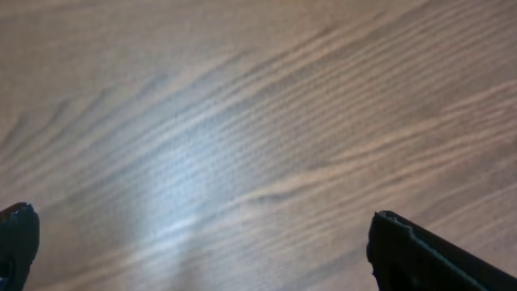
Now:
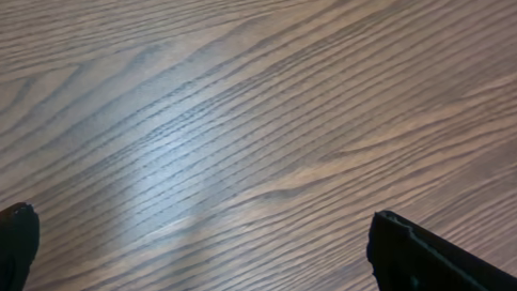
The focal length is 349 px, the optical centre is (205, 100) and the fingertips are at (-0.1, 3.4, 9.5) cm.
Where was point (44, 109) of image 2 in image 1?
[74, 127]
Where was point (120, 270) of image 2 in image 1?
[135, 260]
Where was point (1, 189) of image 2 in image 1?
[39, 192]
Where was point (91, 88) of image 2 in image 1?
[112, 110]
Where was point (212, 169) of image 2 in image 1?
[212, 176]
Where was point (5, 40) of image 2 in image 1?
[44, 73]
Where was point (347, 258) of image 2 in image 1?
[332, 253]
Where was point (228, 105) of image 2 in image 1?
[226, 122]
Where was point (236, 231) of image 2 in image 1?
[234, 229]
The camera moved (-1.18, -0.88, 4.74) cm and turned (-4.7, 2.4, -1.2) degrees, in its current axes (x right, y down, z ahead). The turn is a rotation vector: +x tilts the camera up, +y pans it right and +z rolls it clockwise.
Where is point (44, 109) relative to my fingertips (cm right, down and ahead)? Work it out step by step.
Same point in image 1: (74, 127)
Lens distortion: small
With the camera's turn undone = (74, 127) rotated by (4.7, -2.4, 1.2) degrees = (57, 96)
Parallax in x = 57 − 44 = 13 px
Pixels from centre = 57 − 205 = -148 px
Depth = (focal length × move right − pixels from centre × move ahead) ÷ parallax = (349 × (-1.18) − (-148) × 4.74) ÷ 13 = (-411.82 − (-701.52)) ÷ 13 = 289.7 ÷ 13 = 22.3 cm
Right of the camera = (x − centre x) × depth ÷ focal length = (44 − 205) × 22.3 ÷ 349 = -10.3 cm
Down from the camera = (y − centre y) × depth ÷ focal length = (109 − 100) × 22.3 ÷ 349 = 0.6 cm
Offset = (right, down, depth) − fingertips = (-10.3, 0.6, 22.3) − (-0.1, 3.4, 9.5) = (-10.2, -2.8, 12.8) cm
Would closing now pinch that exact spot? no
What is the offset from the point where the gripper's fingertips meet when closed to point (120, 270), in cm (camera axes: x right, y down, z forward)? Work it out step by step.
Same point in image 1: (135, 260)
Lens distortion: small
With the camera's turn undone = (135, 260) rotated by (4.7, -2.4, 1.2) degrees = (119, 226)
Parallax in y = 226 − 270 = -44 px
Pixels from centre = 226 − 100 = 126 px
Depth = (focal length × move down − pixels from centre × move ahead) ÷ parallax = (349 × (-0.88) − 126 × 4.74) ÷ (-44) = (-307.12 − 597.24) ÷ (-44) = -904.36 ÷ (-44) = 20.6 cm
Right of the camera ≈ -5.1 cm
Down from the camera ≈ 10.1 cm
Offset = (right, down, depth) − fingertips = (-5.1, 10.1, 20.6) − (-0.1, 3.4, 9.5) = (-5.0, 6.7, 11.1) cm
Would closing now pinch that exact spot? no
